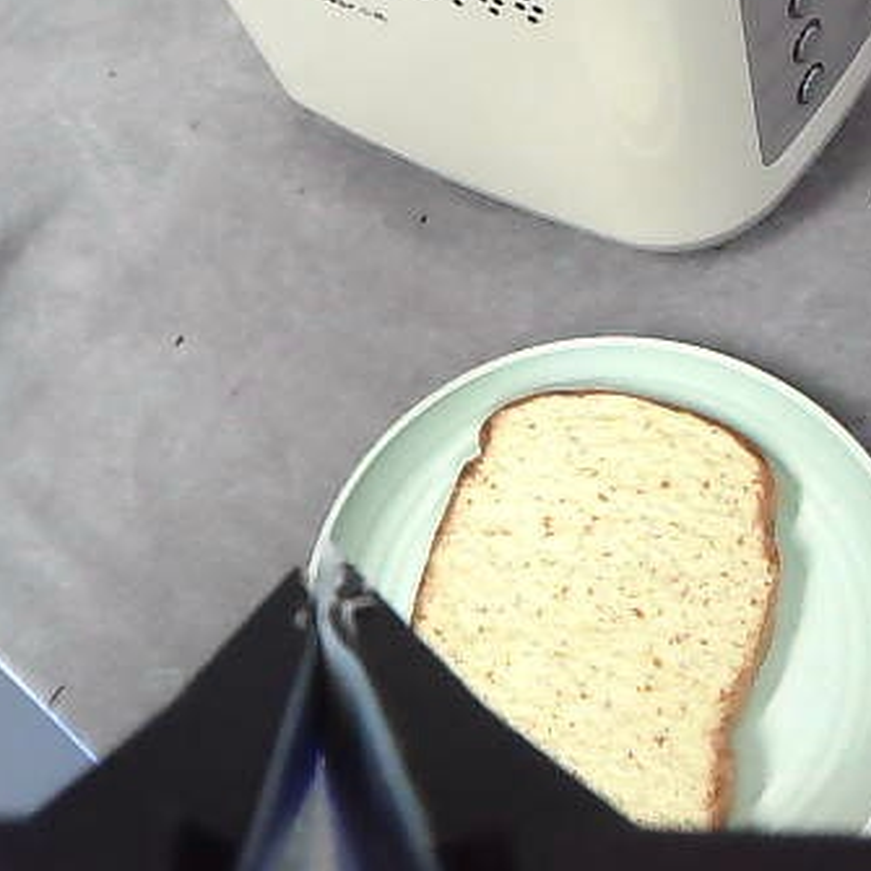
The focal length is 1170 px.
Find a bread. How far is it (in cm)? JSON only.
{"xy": [601, 570], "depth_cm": 38.3}
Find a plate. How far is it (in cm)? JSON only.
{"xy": [833, 726], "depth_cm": 35.3}
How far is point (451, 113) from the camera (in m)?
0.433
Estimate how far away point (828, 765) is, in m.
0.348
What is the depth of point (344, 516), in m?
0.431
